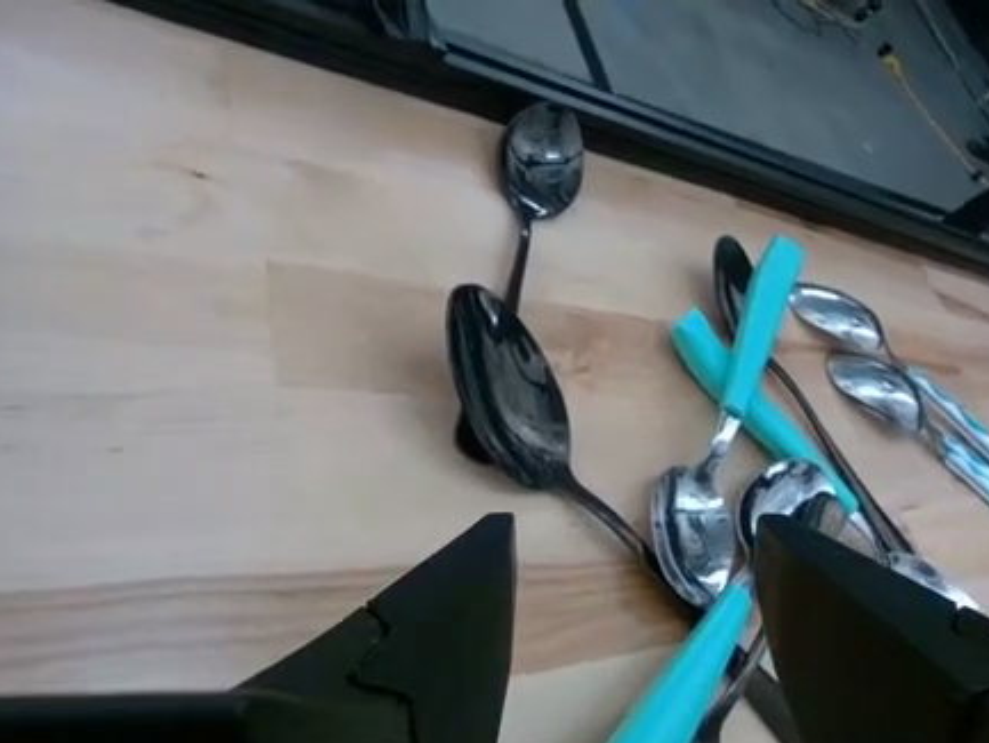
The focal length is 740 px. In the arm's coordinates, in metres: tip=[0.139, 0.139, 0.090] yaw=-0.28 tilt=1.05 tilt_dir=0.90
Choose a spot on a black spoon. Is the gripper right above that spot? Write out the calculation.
Black spoon: pixel (540, 161)
Going straight down, the gripper lands at: (383, 689)
Error right in the picture: about 0.027 m
Error up in the picture: about 0.200 m
Picture right, in the arm's axes = (cos(yaw), sin(yaw)) = (cos(-0.28), sin(-0.28)) = (0.961, -0.276)
Picture up, in the arm's axes = (-sin(yaw), cos(yaw)) = (0.276, 0.961)
Move = error right * picture right + error up * picture up = 0.027 * (0.961, -0.276) + 0.200 * (0.276, 0.961) = (0.081, 0.185) m
Goal = tip + move = (0.139, 0.139) + (0.081, 0.185) = (0.220, 0.324) m
Distance to move = sqrt(0.081^2 + 0.185^2) = 0.202 m
Lined up (within 0.02 m)? 0.202 >= 0.02, so no
